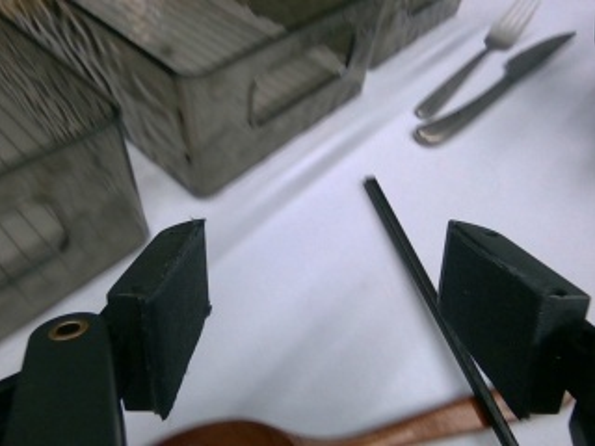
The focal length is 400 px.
**Estimate the distance between the camera and the spot at (456,385).**
It's roughly 6.9 inches from the lens.

**Which has the larger depth value, the chopstick at (417,270) or the spot at (181,281)?**
My answer is the chopstick at (417,270).

**farther from camera: the spot at (549,164) or the spot at (123,60)?**
the spot at (549,164)

**Estimate depth: the spot at (242,43).**
12.2 inches or so.

